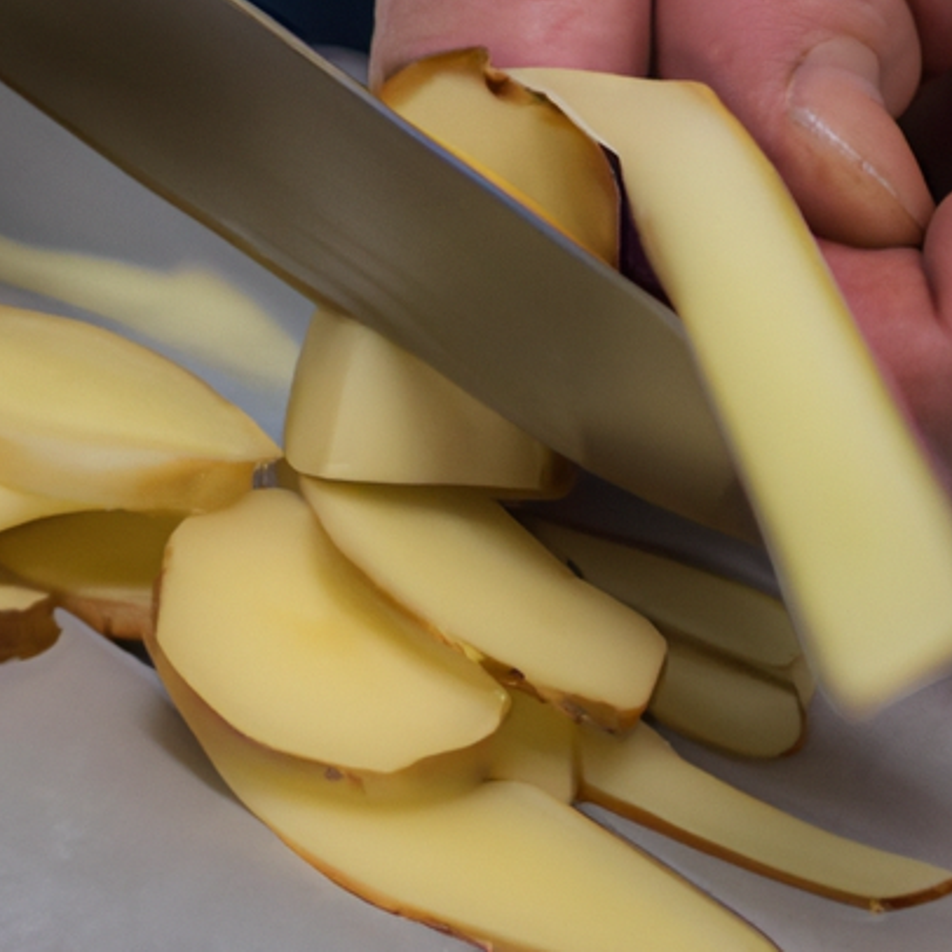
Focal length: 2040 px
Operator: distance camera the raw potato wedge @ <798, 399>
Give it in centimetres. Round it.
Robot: 15 centimetres or so.
